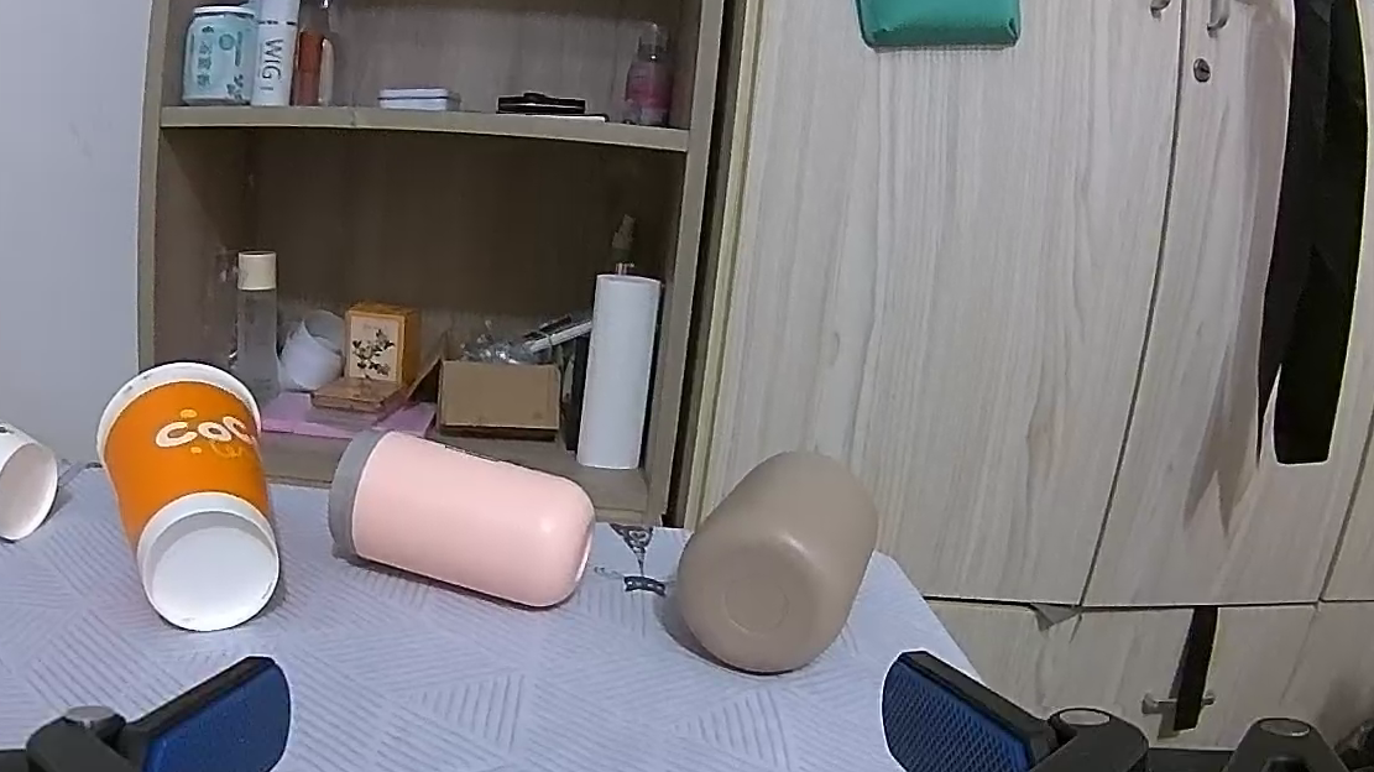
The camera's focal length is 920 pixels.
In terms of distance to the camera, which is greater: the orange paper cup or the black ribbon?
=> Between the orange paper cup and the black ribbon, the object deeper in the scene is the black ribbon.
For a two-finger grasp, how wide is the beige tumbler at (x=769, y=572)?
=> Edge to edge, the beige tumbler at (x=769, y=572) spans 7.1 cm.
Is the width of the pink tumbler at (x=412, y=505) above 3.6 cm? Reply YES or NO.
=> YES
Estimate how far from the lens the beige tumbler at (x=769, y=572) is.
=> The distance from the camera to the beige tumbler at (x=769, y=572) is 36.0 cm.
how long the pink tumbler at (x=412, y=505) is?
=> Measured along its longest side, the pink tumbler at (x=412, y=505) is about 11.9 cm.
